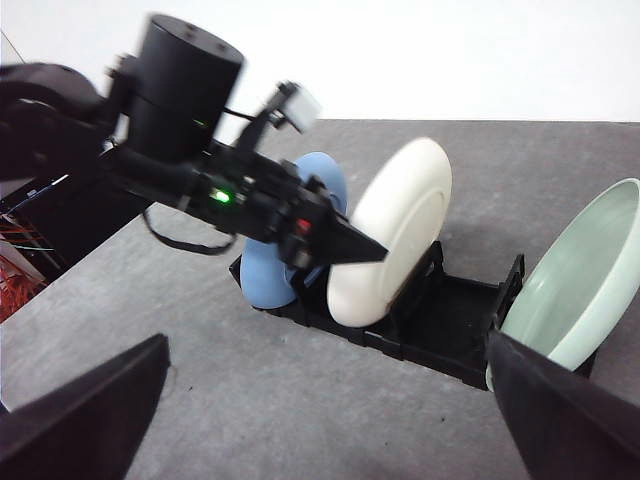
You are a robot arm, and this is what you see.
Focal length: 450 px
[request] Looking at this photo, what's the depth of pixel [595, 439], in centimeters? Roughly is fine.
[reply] ~7 cm
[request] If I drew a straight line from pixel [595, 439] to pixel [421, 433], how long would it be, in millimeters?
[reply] ~370 mm
